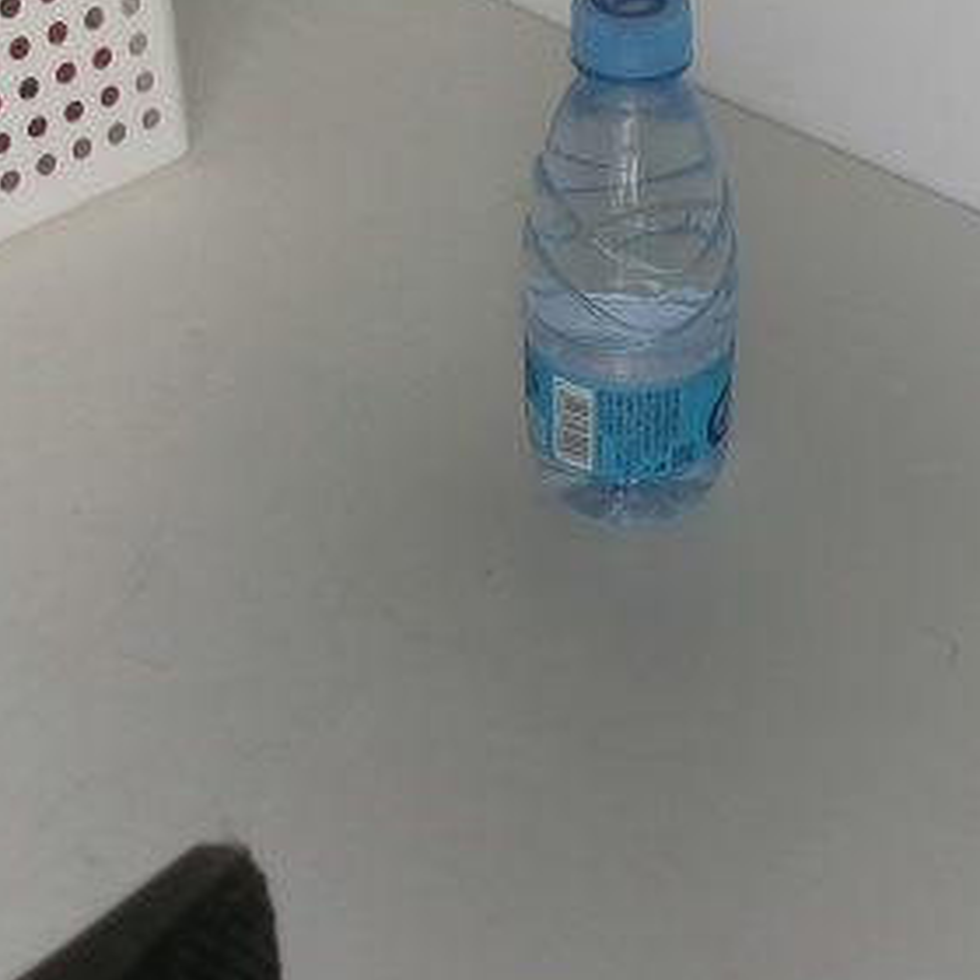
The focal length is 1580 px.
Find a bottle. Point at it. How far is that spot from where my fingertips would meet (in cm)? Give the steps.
Where the fingertips would meet: at (771, 948), depth ~ 11.9 cm
Bottle: at (631, 236), depth ~ 44.9 cm
Ahead = object depth - fingertip depth = 44.9 - 11.9 = 33.0 cm
Right of the fingertips ~ -2.1 cm
Down from the fingertips ~ -11.4 cm
Straight-line distance = sqrt(ahead**2 + right**2 + down**2) = sqrt(33.0**2 + (-2.1)**2 + (-11.4)**2) = 35.0 cm
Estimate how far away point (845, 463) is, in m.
0.547
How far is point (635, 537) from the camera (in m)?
0.518
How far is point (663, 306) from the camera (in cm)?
46.1
